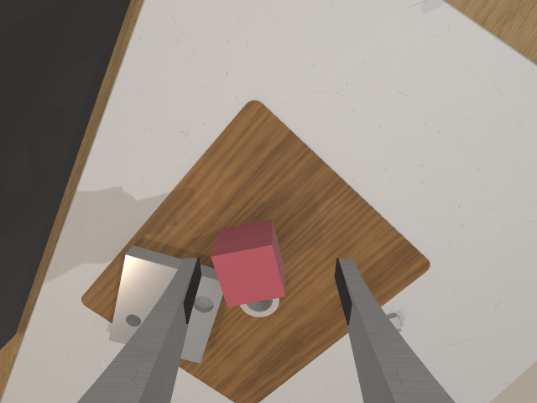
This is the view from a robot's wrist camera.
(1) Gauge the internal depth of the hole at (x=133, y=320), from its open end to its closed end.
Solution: 0.015 m
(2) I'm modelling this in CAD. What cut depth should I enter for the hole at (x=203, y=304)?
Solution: 0.008 m
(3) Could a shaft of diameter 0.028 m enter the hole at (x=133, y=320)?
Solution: No
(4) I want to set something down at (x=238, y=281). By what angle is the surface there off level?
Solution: 0 degrees
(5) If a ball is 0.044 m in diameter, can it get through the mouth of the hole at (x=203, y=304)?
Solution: No
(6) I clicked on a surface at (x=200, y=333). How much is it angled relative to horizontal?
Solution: 0 degrees
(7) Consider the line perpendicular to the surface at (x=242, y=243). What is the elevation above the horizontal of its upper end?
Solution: 0 degrees
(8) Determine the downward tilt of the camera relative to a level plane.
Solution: 69 degrees
